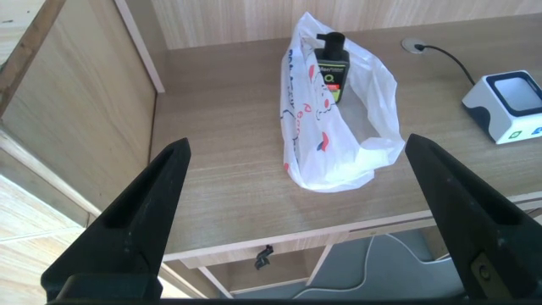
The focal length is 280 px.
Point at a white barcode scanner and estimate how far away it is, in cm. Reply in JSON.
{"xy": [507, 106], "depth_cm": 45.0}
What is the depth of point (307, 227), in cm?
39.6
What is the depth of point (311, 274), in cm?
85.8
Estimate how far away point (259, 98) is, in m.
0.542
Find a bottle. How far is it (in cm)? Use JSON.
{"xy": [330, 66], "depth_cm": 45.5}
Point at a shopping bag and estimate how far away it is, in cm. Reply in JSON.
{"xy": [339, 126], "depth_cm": 33.2}
